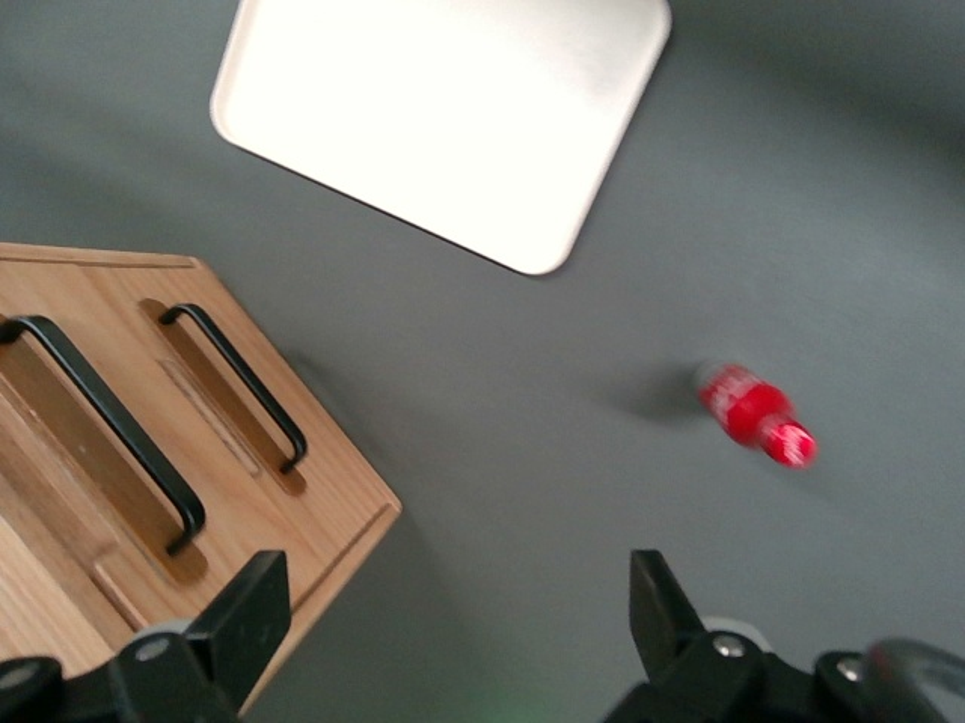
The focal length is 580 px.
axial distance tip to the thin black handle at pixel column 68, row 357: 186 millimeters
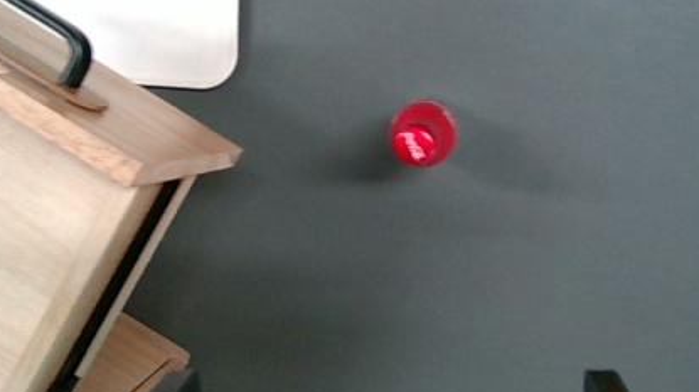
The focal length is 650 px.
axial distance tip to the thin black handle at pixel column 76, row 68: 222 millimeters
